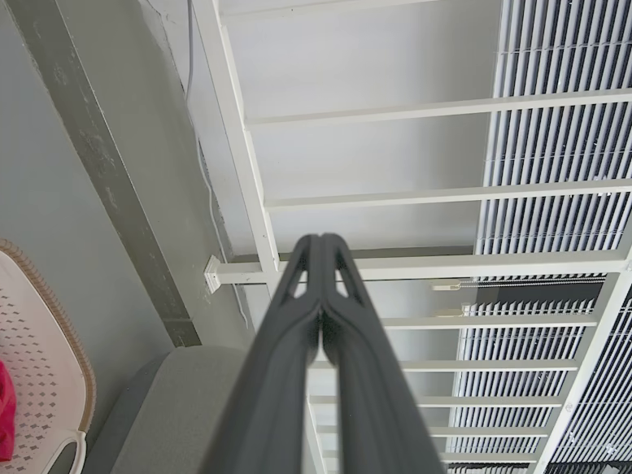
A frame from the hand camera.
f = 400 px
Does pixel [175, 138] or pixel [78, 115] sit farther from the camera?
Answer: pixel [175, 138]
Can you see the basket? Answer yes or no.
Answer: yes
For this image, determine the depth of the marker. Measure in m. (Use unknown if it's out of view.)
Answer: unknown
